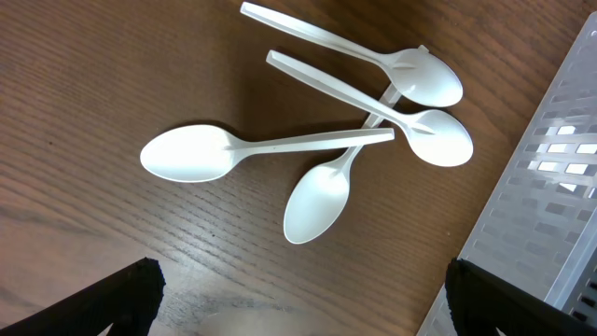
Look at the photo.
Prompt: Moving the white spoon at (x=191, y=154) toward the handle at (x=340, y=139): is that a move to the left or to the right in this view?
Response: right

Prompt: Would advancing the gripper 29cm along its pointing direction carry the fingertips beyond the point level with the handle at (x=340, y=139)? (Y/N)
Response: Y

Prompt: fingertips past the white spoon at (x=191, y=154) after moving the gripper 6.5cm forward? (Y/N)
Response: N

